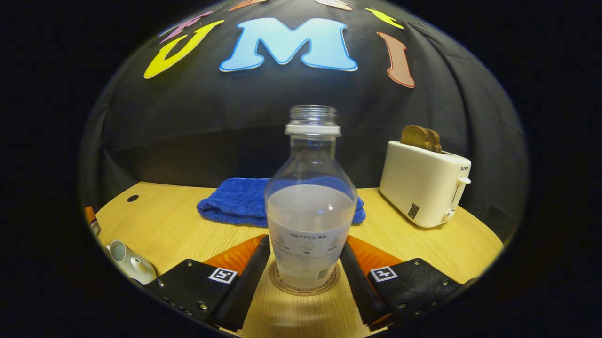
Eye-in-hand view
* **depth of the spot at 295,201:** 0.076 m.
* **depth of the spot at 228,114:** 0.302 m.
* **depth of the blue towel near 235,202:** 0.251 m.
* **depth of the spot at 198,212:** 0.254 m.
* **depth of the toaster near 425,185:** 0.201 m.
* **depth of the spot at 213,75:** 0.253 m.
